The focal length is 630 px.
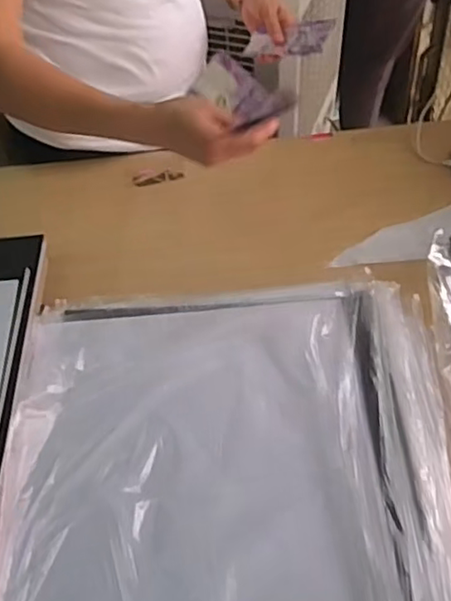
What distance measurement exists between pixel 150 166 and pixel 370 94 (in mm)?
1219

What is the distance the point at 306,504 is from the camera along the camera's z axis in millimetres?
661

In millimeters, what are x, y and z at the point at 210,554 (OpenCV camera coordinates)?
(-14, 251, 648)

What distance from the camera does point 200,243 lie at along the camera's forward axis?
3.029 ft

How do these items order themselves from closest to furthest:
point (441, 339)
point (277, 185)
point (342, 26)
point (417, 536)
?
point (417, 536) < point (441, 339) < point (277, 185) < point (342, 26)

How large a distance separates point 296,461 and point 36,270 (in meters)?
0.427

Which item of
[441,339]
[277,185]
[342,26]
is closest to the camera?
[441,339]

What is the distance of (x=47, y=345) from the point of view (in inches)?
31.14

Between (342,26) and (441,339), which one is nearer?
(441,339)

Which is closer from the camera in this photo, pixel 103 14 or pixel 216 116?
pixel 216 116

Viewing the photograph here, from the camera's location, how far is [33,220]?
3.267 feet

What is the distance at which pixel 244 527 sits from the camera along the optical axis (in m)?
0.658

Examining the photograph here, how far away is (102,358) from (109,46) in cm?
48.5

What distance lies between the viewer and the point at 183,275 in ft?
2.894

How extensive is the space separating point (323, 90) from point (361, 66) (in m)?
0.153

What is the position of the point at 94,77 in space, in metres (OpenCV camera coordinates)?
(-0.204, -0.348, 0.956)

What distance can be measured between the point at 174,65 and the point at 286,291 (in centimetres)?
43.7

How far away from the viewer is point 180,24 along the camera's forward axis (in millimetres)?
975

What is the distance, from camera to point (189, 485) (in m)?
0.689

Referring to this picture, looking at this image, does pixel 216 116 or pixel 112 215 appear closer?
pixel 216 116

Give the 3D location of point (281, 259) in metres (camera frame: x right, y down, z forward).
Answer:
(0.080, -0.060, 0.887)

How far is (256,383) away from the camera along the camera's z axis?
0.745 meters

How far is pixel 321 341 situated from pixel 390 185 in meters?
0.330
